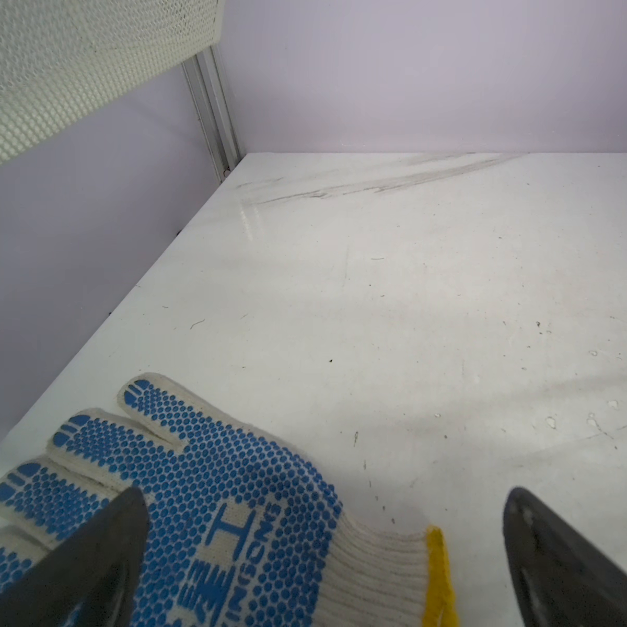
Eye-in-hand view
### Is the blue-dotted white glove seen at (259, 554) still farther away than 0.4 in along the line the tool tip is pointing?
Yes

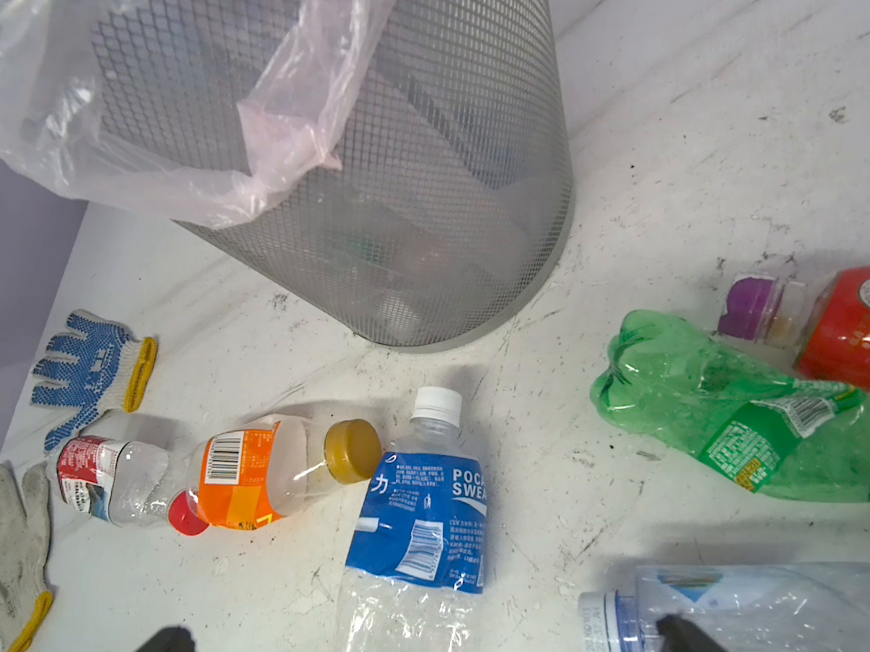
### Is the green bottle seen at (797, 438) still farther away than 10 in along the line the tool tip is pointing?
No

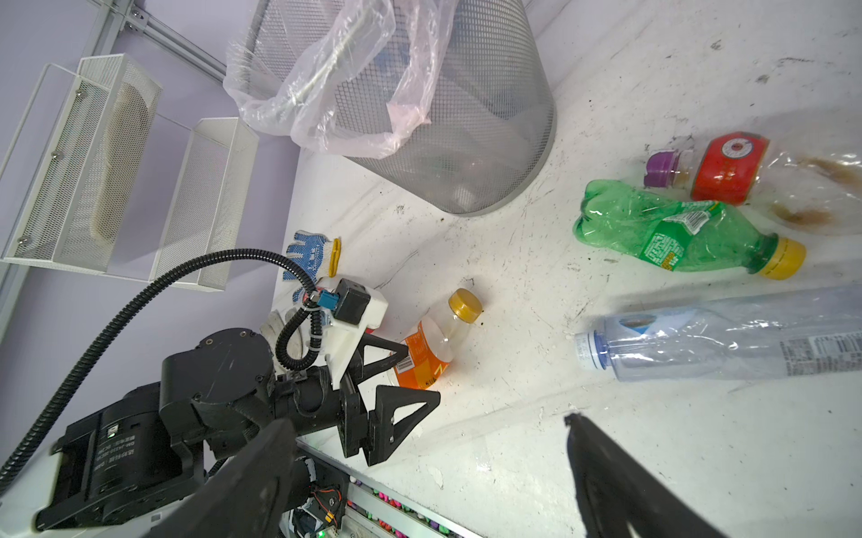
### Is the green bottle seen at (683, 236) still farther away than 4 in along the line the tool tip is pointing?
Yes

